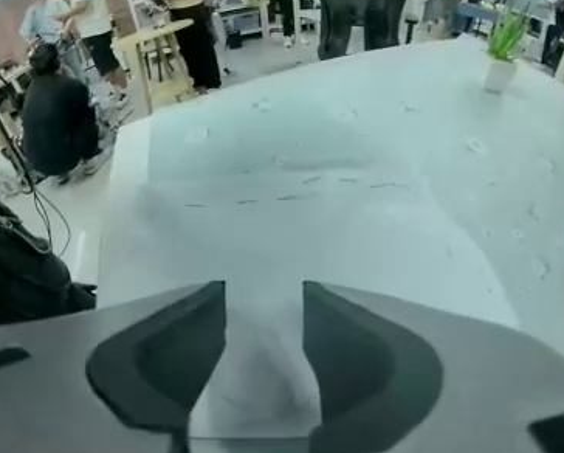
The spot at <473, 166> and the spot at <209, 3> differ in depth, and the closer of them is the spot at <473, 166>.
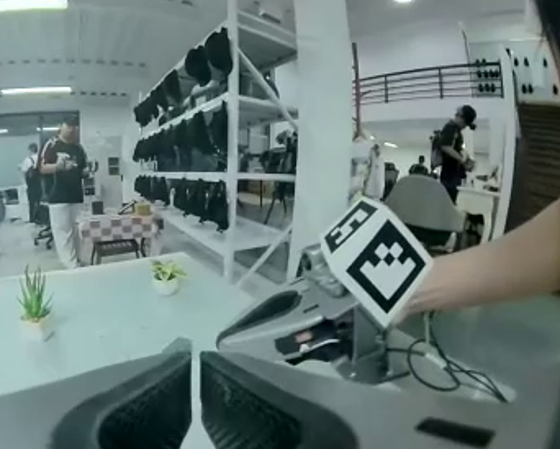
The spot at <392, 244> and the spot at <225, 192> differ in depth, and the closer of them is the spot at <392, 244>.
